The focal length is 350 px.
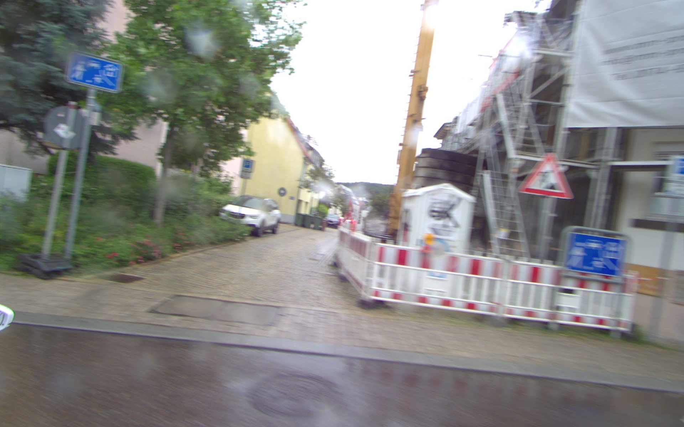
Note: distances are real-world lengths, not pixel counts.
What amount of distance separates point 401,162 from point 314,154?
23.5 metres

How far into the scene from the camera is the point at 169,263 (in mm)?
7247

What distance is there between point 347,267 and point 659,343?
564cm

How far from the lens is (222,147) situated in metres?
8.42

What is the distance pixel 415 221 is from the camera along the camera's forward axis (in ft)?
20.2

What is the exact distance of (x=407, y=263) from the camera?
573 centimetres

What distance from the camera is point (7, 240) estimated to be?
544 centimetres

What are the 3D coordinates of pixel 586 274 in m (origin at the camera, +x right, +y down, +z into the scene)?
(3.96, 0.80, 5.73)

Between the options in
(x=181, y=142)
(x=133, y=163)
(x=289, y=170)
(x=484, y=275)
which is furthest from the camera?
(x=289, y=170)

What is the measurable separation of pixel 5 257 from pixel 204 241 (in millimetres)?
4335

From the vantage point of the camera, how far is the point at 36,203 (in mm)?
6424

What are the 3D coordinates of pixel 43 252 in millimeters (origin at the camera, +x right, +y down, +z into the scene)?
(-4677, 444, 5489)

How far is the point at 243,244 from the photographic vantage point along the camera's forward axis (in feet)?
37.8

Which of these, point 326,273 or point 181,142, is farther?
point 181,142

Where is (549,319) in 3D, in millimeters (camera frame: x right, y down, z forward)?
(3349, 1502, 5722)

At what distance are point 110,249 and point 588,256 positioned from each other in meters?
7.99

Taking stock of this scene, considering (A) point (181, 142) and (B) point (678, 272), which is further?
(A) point (181, 142)

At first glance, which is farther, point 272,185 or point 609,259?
point 272,185

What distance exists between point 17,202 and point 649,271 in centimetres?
1187

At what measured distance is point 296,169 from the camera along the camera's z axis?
30322 mm

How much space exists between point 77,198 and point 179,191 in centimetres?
360

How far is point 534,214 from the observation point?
10258 millimetres

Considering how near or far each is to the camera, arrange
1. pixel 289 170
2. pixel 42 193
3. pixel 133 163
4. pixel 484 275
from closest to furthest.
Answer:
1. pixel 484 275
2. pixel 42 193
3. pixel 133 163
4. pixel 289 170
